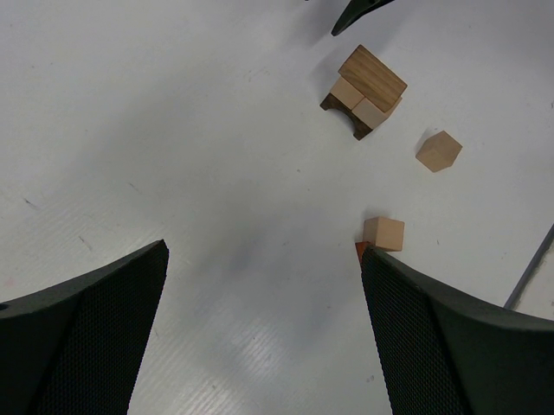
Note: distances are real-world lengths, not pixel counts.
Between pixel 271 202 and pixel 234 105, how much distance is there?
10.7cm

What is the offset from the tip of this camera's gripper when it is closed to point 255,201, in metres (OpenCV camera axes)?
(-0.014, -0.025, 0.188)

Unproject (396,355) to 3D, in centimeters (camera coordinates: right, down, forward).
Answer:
(3.8, 4.5, 10.4)

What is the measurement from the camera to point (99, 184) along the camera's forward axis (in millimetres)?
307

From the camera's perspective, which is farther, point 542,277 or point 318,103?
point 542,277

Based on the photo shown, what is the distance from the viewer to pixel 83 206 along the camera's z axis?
30.1 cm

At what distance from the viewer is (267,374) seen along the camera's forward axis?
0.314 meters

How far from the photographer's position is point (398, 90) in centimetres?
30.9

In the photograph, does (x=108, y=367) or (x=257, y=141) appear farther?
(x=257, y=141)

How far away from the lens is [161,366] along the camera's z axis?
0.294m

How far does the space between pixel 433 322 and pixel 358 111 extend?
0.956 ft

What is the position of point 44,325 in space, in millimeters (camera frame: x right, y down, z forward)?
(-50, 25, 73)

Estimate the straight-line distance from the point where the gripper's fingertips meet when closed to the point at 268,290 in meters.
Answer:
0.187

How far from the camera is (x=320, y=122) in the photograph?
1.210 ft

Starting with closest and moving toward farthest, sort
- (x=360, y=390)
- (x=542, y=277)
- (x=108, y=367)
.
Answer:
(x=108, y=367) < (x=360, y=390) < (x=542, y=277)

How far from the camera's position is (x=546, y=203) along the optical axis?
42.6 cm

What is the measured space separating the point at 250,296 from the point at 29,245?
0.196 metres

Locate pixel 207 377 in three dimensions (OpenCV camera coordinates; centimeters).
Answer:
(-6.1, 15.1, 30.2)

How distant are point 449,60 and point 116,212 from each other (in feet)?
1.411

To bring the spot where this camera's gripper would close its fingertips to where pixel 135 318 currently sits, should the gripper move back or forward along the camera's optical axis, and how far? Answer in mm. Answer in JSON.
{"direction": "back", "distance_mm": 31}

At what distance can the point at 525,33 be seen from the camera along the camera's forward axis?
46.4 centimetres

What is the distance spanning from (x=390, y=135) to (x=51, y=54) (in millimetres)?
356

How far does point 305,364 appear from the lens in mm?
324

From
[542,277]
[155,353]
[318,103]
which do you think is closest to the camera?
[155,353]

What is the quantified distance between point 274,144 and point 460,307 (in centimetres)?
29.1

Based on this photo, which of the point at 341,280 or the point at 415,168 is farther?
the point at 415,168

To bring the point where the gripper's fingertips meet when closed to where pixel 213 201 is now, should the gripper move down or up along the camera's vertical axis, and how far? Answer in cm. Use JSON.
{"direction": "up", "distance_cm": 2.5}
